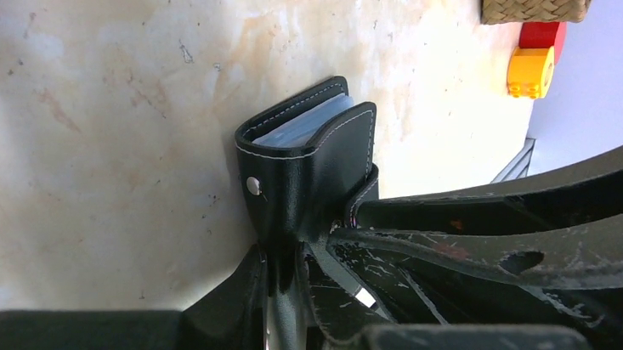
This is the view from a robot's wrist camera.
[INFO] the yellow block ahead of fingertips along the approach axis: 26.4 cm.
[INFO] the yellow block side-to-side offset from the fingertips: 25.5 cm to the right.
